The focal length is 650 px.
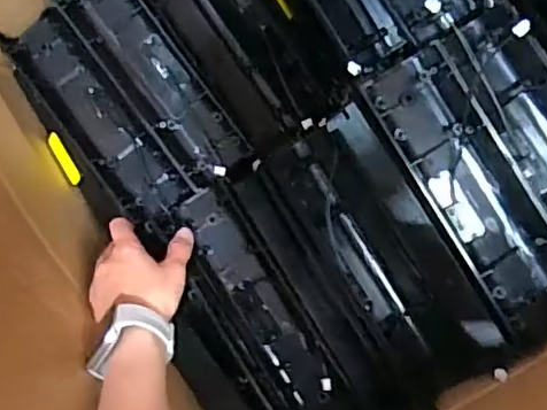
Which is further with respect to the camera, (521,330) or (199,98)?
(199,98)

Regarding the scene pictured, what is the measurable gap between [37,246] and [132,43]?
22.4 centimetres

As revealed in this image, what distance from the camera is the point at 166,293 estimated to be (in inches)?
20.32

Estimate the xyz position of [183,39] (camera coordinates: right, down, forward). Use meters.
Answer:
(-0.088, -0.161, 0.622)

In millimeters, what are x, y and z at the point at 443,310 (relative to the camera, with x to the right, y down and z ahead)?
(144, 90, 564)

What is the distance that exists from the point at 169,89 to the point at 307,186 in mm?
176

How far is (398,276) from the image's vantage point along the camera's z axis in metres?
0.58

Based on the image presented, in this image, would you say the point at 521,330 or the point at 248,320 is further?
the point at 248,320

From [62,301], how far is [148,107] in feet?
0.69

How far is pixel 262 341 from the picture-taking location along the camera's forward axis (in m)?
0.61

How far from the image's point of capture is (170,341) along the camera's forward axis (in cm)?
49.1

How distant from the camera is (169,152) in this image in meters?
0.62

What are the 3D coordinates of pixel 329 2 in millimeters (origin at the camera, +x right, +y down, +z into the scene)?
(53, -194, 620)

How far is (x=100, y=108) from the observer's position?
0.66m

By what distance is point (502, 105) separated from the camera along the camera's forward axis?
1.805 feet

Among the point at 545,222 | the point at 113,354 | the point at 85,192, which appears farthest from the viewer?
the point at 85,192

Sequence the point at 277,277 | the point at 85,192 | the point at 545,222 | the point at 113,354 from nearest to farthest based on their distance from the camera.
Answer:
the point at 113,354
the point at 545,222
the point at 277,277
the point at 85,192

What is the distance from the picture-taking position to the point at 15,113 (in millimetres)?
679

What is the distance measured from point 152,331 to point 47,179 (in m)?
0.25

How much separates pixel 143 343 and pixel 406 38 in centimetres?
36.6

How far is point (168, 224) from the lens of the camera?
1.978 ft

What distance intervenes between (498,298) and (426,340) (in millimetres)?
76
